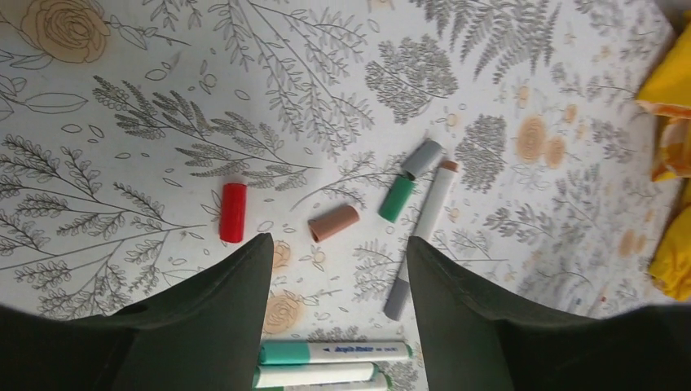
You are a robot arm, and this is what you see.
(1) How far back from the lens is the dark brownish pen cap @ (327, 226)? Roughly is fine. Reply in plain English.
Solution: I'd say 21 centimetres.
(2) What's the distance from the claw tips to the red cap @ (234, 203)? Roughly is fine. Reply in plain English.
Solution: Something like 7 centimetres.
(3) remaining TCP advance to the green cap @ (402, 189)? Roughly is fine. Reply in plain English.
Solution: 7 centimetres in the pointing direction.
